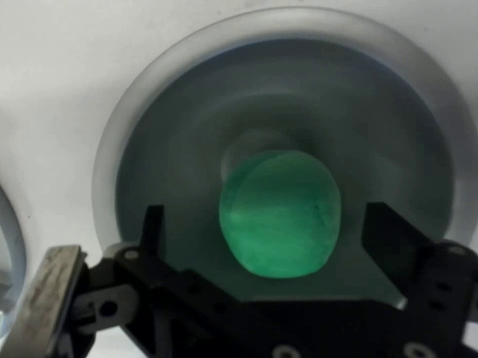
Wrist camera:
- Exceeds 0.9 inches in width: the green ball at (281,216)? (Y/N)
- Y
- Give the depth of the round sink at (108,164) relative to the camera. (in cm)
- approx. 16.2 centimetres
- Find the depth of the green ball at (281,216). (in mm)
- approx. 145 millimetres
